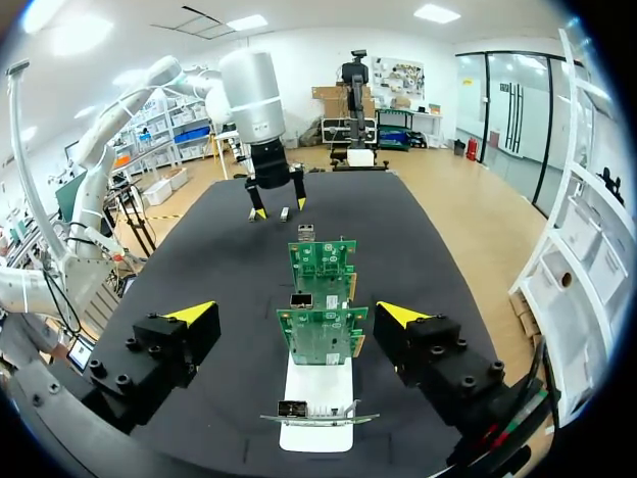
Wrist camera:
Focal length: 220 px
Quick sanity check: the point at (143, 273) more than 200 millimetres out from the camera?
yes
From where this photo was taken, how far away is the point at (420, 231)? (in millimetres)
around 443 millimetres
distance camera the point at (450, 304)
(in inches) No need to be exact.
around 11 inches
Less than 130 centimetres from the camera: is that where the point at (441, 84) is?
no
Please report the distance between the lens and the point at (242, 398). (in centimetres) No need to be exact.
around 20 centimetres
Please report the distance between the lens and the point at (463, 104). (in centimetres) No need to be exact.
around 317 centimetres
